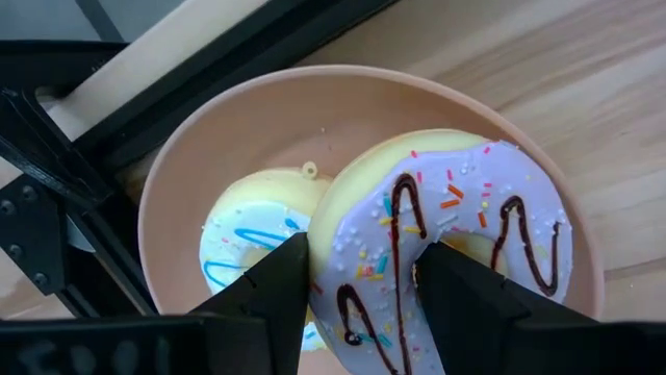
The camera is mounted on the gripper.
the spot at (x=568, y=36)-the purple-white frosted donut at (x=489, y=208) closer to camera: the purple-white frosted donut at (x=489, y=208)
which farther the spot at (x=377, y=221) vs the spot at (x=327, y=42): the spot at (x=327, y=42)
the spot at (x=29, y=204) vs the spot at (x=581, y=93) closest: the spot at (x=581, y=93)
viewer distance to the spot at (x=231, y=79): 130 millimetres
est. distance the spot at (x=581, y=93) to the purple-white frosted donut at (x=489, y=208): 68 millimetres
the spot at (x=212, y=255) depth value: 138 millimetres
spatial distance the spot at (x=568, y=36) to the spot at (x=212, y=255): 155 millimetres
